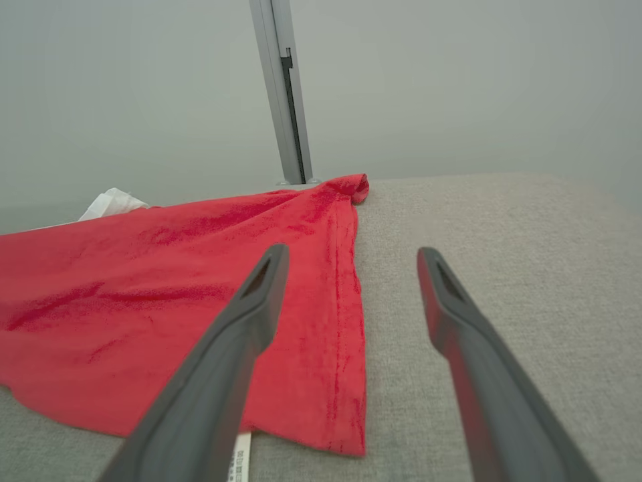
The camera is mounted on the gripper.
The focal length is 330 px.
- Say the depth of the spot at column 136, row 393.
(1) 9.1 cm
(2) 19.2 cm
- 2
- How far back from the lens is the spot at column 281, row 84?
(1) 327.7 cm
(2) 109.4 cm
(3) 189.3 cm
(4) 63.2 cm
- 4
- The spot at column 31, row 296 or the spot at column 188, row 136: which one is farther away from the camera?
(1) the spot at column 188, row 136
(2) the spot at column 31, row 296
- 1
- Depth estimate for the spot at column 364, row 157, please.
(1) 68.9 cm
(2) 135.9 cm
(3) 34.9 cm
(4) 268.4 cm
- 1
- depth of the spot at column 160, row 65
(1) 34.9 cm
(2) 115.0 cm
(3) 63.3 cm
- 3
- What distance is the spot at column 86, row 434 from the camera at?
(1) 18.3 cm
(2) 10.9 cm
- 1
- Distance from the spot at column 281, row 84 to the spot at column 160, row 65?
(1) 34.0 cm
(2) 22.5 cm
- 2
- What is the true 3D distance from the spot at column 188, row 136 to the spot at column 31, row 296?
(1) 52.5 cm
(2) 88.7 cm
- 1
